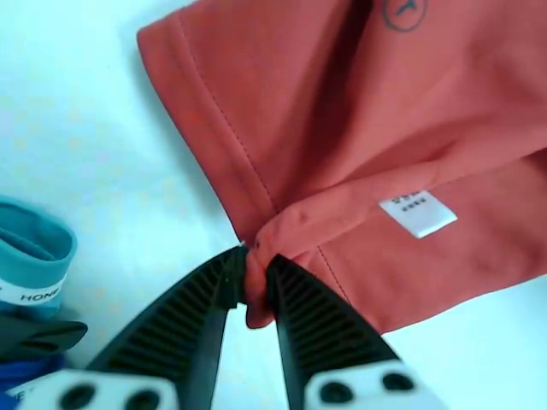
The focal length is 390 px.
Is the camera more than 21 cm away from the teal garment at pixel (34, 248)? Write 1 for yes and 0 for no.

0

Pixel (99, 321) from the teal garment at pixel (34, 248), distance? Answer in cm.

It comes to 4.7 cm.

How far back from the lens is pixel (99, 321)? Answer in cm.

Pixel (99, 321) sits about 18.1 cm away.

Camera-to-pixel (279, 137) range? Answer in cm.

Around 14.6 cm.

Find the depth of pixel (353, 163). Answer in cm.

It's about 14.9 cm away.

Quick one: depth of pixel (273, 116)? Answer in cm.

Roughly 14.3 cm from the viewpoint.

Camera distance of pixel (271, 19)? Answer in cm.

Maybe 13.1 cm.

From this vantage point, how far off is pixel (422, 301)? Answer in cm.

I'd estimate 17.7 cm.

